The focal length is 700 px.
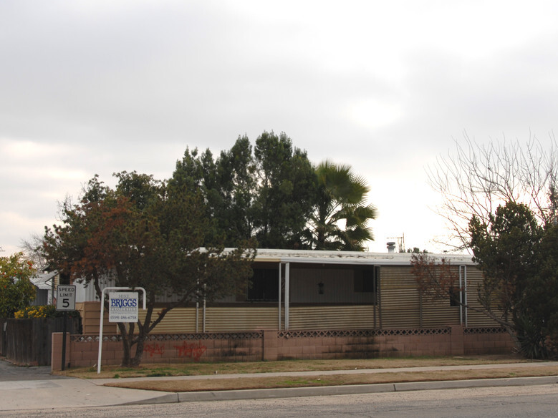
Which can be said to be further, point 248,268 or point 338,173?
point 338,173

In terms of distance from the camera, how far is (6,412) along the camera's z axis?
10905 mm

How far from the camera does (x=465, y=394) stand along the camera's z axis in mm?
13191

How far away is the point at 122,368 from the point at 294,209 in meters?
18.3

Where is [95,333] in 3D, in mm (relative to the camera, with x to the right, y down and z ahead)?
(-4613, 3121, 17719)

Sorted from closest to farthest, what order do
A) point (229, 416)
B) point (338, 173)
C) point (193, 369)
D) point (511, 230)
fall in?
point (229, 416) < point (193, 369) < point (511, 230) < point (338, 173)

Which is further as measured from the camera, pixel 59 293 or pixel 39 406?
pixel 59 293

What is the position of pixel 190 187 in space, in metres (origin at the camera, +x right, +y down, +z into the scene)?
(-4.42, -1.05, 34.79)

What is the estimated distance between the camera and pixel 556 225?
1959 cm

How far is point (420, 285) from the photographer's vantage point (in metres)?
20.6

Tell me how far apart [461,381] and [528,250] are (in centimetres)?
663

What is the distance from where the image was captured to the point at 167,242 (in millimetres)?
16135

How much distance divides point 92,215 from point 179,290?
9.03ft

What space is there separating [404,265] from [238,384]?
31.1 feet

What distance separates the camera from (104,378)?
14.6m

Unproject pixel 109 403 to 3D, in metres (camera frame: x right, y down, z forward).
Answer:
(-2.79, 3.19, 11.62)

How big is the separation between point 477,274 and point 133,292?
1176cm

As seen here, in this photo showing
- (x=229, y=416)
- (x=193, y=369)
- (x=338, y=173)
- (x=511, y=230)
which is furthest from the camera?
(x=338, y=173)

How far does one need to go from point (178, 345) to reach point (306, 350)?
363 centimetres

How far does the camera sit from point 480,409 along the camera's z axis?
1116 centimetres

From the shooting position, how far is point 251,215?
3476 centimetres

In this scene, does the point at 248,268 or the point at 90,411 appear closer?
the point at 90,411

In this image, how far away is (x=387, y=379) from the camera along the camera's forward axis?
14.3 meters
